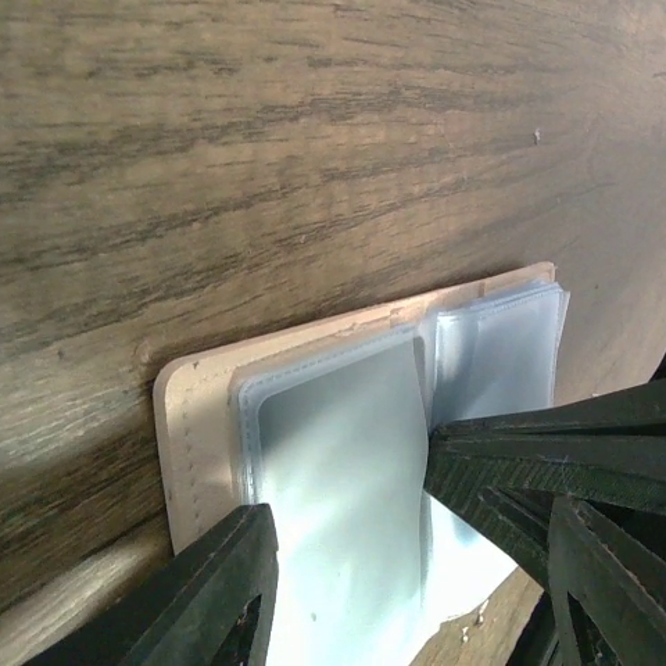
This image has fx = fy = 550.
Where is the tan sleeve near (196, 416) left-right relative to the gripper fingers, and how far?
1.4in to the left.
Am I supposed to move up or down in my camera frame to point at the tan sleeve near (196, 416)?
Move the hand up.
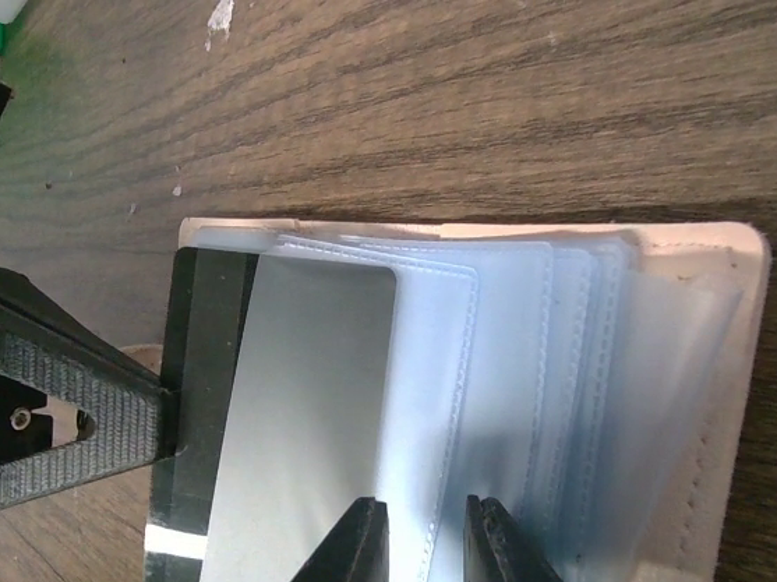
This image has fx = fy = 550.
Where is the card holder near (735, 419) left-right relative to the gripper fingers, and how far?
1.7in to the right.
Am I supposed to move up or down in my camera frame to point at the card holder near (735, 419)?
Move the hand up.
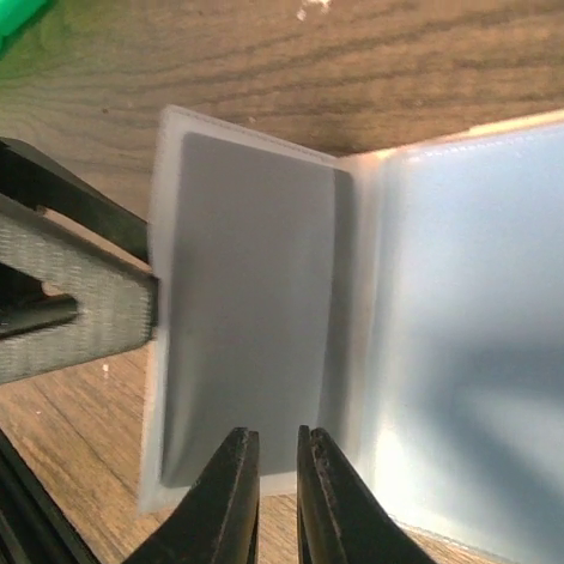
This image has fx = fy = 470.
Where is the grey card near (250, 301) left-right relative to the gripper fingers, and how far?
0.3in to the left.
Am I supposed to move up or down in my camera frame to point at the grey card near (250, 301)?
Move the hand up.
